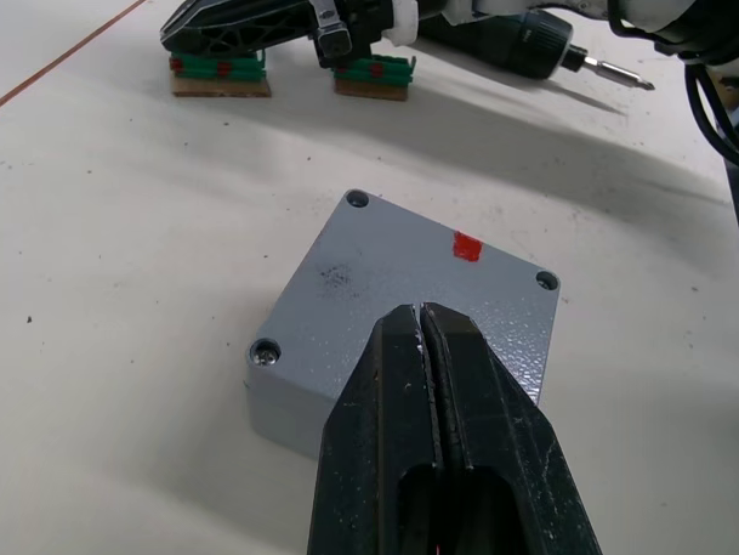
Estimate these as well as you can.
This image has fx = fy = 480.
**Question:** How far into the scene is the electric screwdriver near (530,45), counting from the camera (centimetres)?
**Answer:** 31.2

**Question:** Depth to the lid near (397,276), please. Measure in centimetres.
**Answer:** 14.1

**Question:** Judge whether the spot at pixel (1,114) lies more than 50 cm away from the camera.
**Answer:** No.

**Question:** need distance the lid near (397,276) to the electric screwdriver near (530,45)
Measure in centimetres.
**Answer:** 24.9

